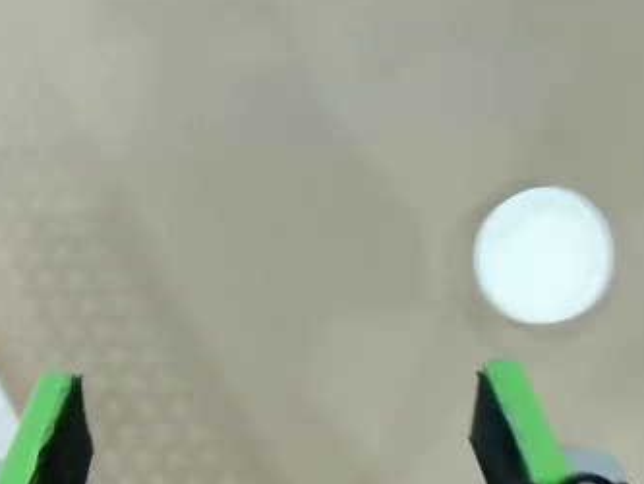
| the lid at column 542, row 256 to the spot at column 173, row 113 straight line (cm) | 16 |
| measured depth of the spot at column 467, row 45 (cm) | 29 |
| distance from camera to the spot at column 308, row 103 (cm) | 28 |
